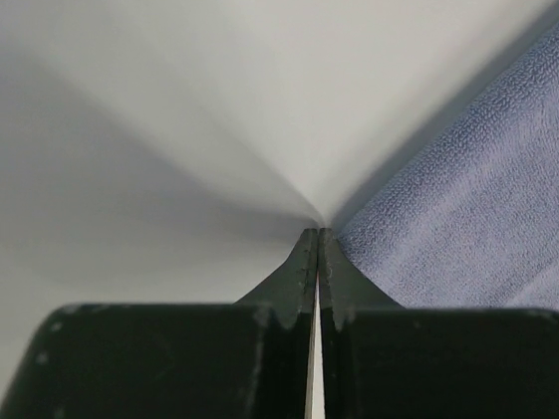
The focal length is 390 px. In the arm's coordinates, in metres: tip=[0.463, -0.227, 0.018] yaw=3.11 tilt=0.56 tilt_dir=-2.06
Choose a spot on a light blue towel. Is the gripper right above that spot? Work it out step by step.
Light blue towel: pixel (512, 212)
Going straight down, the gripper lands at: (321, 236)
Gap right in the image ≈ 0.083 m
Gap up in the image ≈ 0.001 m
Image right, in the arm's axes = (cos(yaw), sin(yaw)) = (cos(3.11), sin(3.11)) = (-1.000, 0.032)
Image up, in the arm's axes = (-sin(yaw), cos(yaw)) = (-0.032, -1.000)
Move = gap right * image right + gap up * image up = 0.083 * (-1.000, 0.032) + 0.001 * (-0.032, -1.000) = (-0.083, 0.002) m
New position = tip + move = (0.463, -0.227) + (-0.083, 0.002) = (0.380, -0.225) m
Distance to move = sqrt((-0.083)^2 + 0.002^2) = 0.083 m
Lined up (within 0.02 m)? 0.083 >= 0.02, so no
